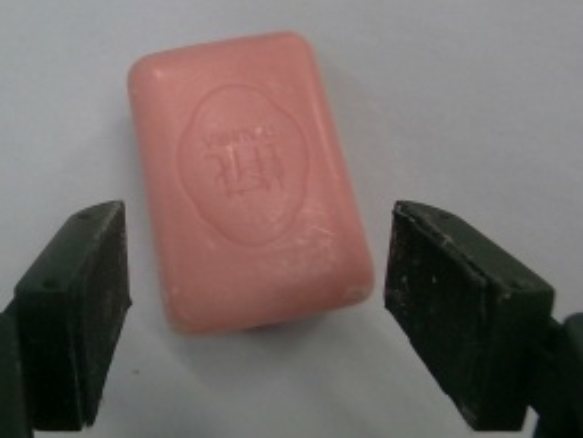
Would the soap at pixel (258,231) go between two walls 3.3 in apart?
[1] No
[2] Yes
2
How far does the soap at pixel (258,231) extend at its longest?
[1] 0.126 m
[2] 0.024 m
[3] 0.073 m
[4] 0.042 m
3
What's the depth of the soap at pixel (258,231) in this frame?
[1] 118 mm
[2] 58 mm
1
